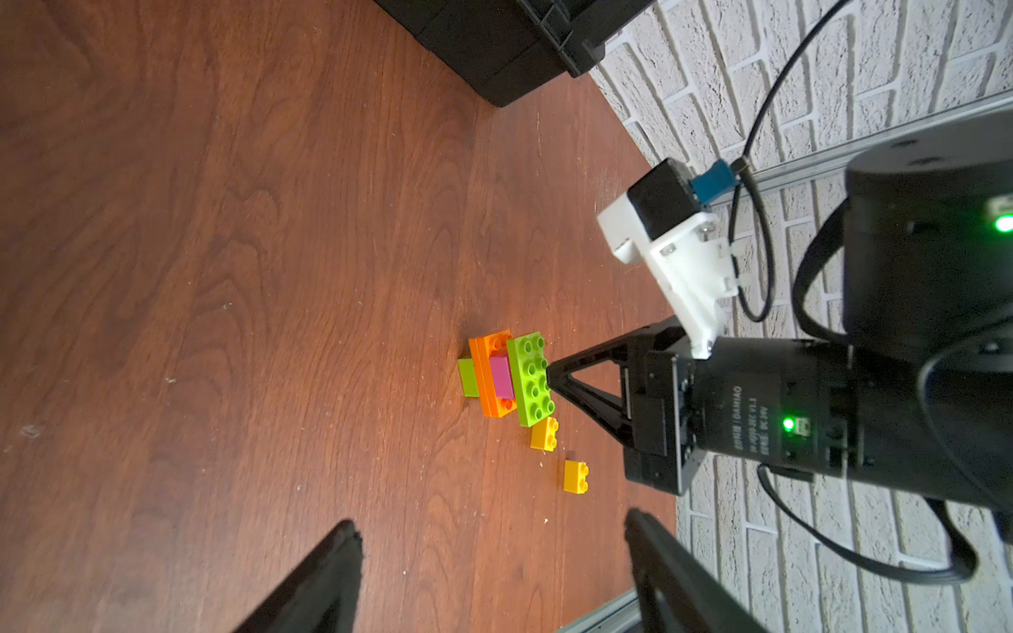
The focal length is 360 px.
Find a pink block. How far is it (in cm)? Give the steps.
Location: (501, 363)
Edges: (498, 356), (505, 398)
Size in pixels = √((505 − 498)² + (398 − 356)²) = 43 px
Real size ≈ 3.3 cm
Distance = focal length × real size ÷ size in pixels = 360 × 3.3 ÷ 43 = 27.6 cm
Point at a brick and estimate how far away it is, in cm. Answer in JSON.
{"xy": [691, 27], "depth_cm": 50.1}
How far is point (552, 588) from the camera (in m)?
0.381
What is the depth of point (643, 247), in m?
0.193
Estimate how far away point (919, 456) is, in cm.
13.7
